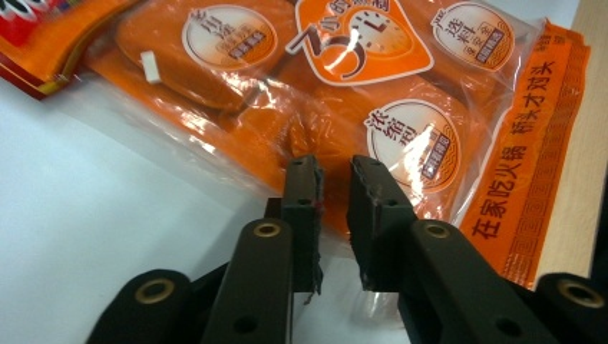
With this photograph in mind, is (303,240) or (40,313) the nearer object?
(303,240)

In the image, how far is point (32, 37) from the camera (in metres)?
0.120

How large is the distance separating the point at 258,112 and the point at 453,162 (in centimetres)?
6.4

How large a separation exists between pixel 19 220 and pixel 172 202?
4.8 cm

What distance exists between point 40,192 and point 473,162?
0.149m

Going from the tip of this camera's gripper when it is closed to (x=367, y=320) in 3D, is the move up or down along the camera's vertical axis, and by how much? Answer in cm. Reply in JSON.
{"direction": "down", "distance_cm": 4.4}

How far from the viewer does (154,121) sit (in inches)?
4.88

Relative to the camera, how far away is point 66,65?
0.387ft

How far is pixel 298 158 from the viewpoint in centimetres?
9.5

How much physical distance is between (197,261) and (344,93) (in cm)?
7.4

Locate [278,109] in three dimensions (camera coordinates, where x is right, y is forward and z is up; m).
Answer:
(-0.008, 0.099, 0.020)

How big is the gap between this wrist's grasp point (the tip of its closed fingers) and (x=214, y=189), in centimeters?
4.4

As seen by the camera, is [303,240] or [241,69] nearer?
[303,240]

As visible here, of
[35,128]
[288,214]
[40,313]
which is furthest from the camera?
[35,128]

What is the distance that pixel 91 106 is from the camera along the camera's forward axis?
0.122 metres

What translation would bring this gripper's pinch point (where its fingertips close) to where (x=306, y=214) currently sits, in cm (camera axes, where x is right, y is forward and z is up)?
(-1.0, -4.0, -0.3)

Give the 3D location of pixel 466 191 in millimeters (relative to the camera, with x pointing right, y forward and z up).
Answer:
(55, 104, -7)

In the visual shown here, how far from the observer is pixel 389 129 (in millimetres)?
96

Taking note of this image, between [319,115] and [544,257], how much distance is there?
0.441 feet

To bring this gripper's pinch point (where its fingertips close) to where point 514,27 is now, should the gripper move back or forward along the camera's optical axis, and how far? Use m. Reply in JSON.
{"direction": "forward", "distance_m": 0.021}

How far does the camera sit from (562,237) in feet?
0.502

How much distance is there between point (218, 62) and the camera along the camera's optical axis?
0.099 m

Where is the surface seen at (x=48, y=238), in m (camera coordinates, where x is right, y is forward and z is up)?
(-0.084, 0.102, -0.022)

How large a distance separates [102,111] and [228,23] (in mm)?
61

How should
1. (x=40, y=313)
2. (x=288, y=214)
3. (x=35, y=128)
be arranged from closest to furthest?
1. (x=288, y=214)
2. (x=40, y=313)
3. (x=35, y=128)

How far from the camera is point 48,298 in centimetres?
9.5
